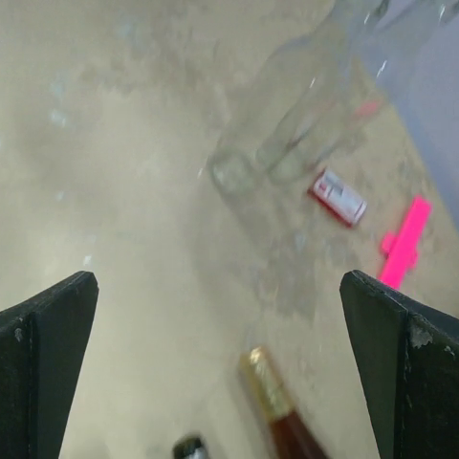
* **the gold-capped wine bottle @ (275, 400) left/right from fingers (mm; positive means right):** 49
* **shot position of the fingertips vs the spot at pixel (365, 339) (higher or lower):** higher
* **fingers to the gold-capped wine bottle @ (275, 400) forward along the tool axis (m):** 0.04
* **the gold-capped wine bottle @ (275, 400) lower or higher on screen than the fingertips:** lower
